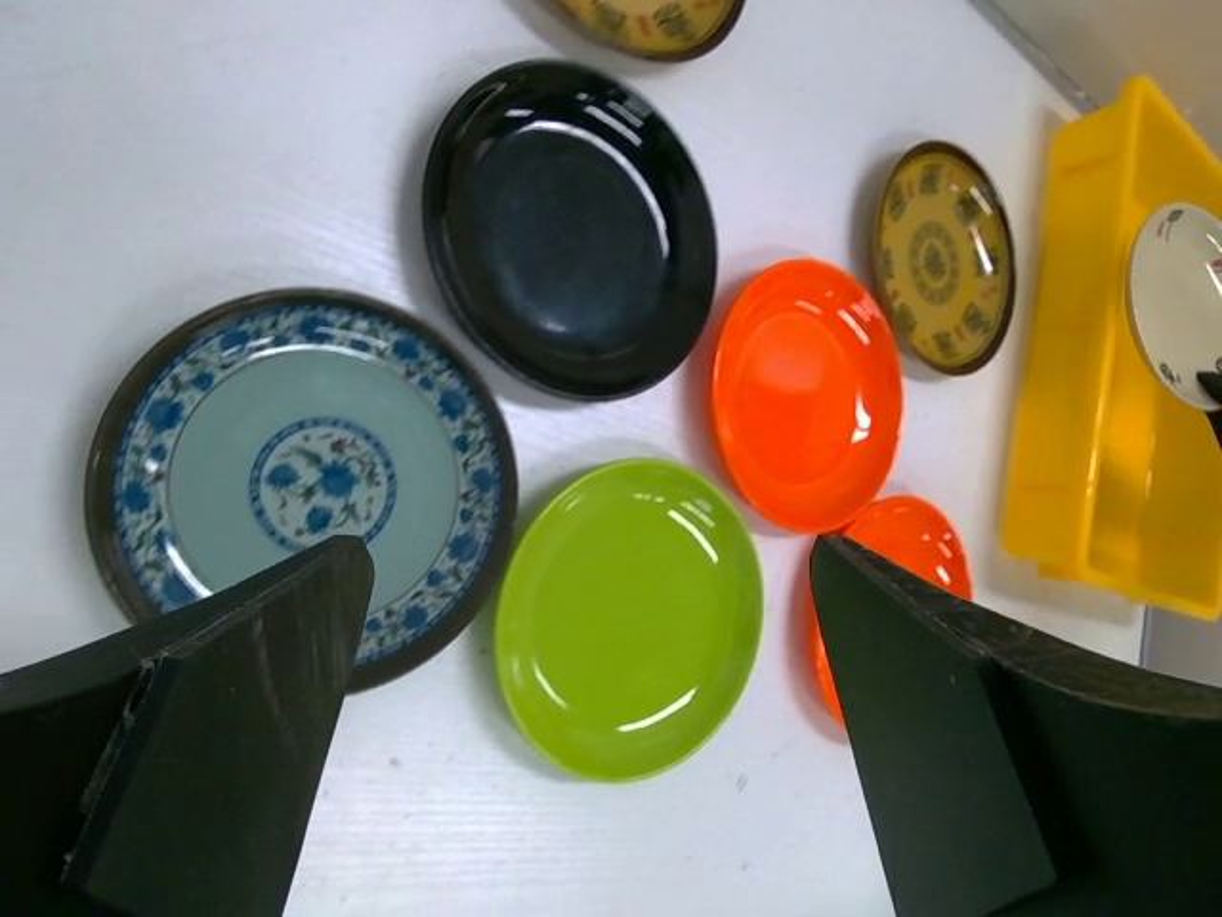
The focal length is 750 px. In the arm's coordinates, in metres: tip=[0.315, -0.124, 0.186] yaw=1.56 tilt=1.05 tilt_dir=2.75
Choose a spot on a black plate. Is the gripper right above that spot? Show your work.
Black plate: pixel (569, 237)
Where the gripper would land: (363, 529)
Gap right in the image: about 0.089 m
Gap up in the image: about 0.131 m
Image right, in the arm's axes = (cos(yaw), sin(yaw)) = (cos(1.56), sin(1.56)) = (0.011, 1.000)
Image up, in the arm's axes = (-sin(yaw), cos(yaw)) = (-1.000, 0.011)
Move = gap right * image right + gap up * image up = 0.089 * (0.011, 1.000) + 0.131 * (-1.000, 0.011) = (-0.130, 0.090) m
Goal = tip + move = (0.315, -0.124) + (-0.130, 0.090) = (0.185, -0.034) m
Distance to move = sqrt((-0.130)^2 + 0.090^2) = 0.158 m
Lined up (within 0.02 m)? 0.158 >= 0.02, so no
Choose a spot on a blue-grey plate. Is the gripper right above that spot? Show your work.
Blue-grey plate: pixel (294, 419)
Where the gripper would land: (363, 529)
Gap right in the image: about -0.026 m
Gap up in the image: about 0.042 m
Image right, in the arm's axes = (cos(yaw), sin(yaw)) = (cos(1.56), sin(1.56)) = (0.011, 1.000)
Image up, in the arm's axes = (-sin(yaw), cos(yaw)) = (-1.000, 0.011)
Move = gap right * image right + gap up * image up = -0.026 * (0.011, 1.000) + 0.042 * (-1.000, 0.011) = (-0.042, -0.026) m
Goal = tip + move = (0.315, -0.124) + (-0.042, -0.026) = (0.273, -0.150) m
Distance to move = sqrt((-0.042)^2 + (-0.026)^2) = 0.049 m
Lined up (within 0.02 m)? 0.049 >= 0.02, so no
